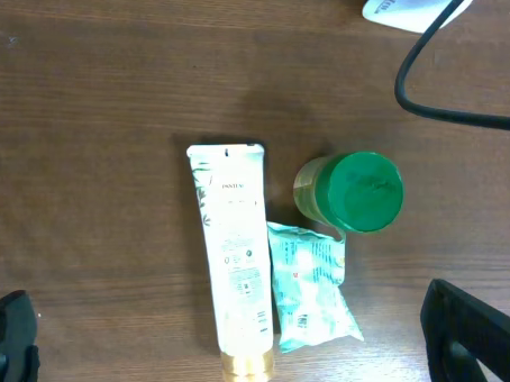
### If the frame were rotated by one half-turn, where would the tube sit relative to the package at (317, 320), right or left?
right

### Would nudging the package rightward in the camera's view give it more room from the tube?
yes

